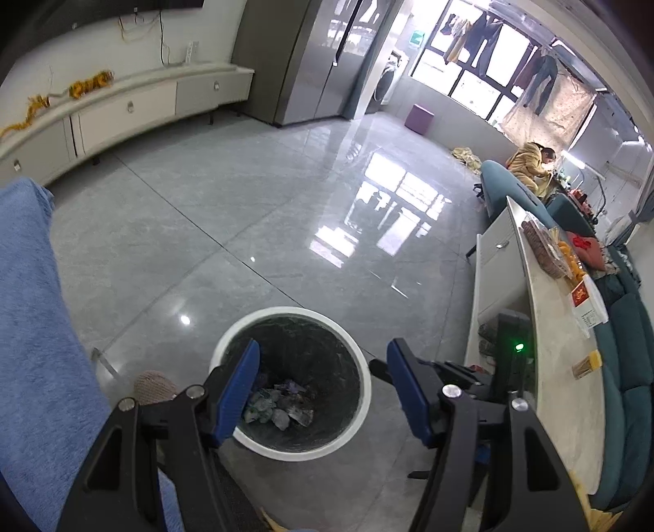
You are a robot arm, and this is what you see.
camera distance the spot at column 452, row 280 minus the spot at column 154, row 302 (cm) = 47.0
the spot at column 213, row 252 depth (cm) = 76.0
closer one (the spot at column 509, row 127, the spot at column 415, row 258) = spot at column 415, row 258
